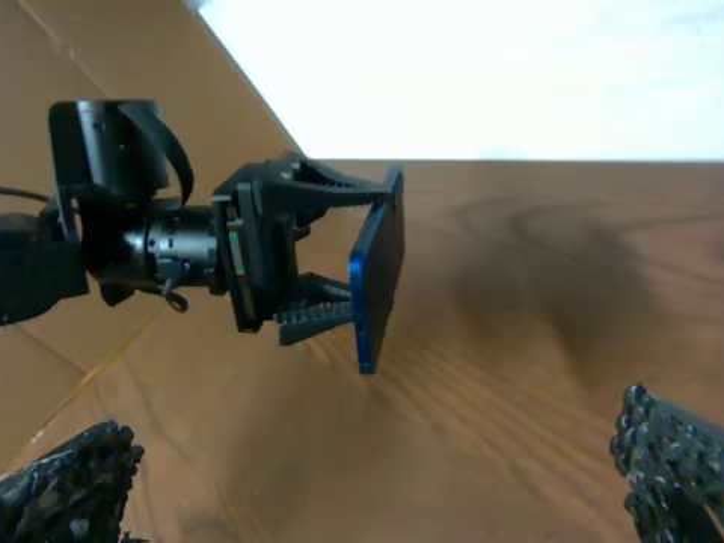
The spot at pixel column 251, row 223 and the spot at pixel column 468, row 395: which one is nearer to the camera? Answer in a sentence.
The spot at pixel column 251, row 223 and the spot at pixel column 468, row 395 differ in depth, and the closer of them is the spot at pixel column 251, row 223.
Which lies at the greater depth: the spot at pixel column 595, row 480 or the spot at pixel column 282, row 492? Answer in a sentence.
Between the spot at pixel column 595, row 480 and the spot at pixel column 282, row 492, the one lying at greater depth is the spot at pixel column 282, row 492.
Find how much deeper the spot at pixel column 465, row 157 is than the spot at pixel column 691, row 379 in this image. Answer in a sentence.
Along the optical axis, the spot at pixel column 465, row 157 is offset behind the spot at pixel column 691, row 379 by 14.0 inches.
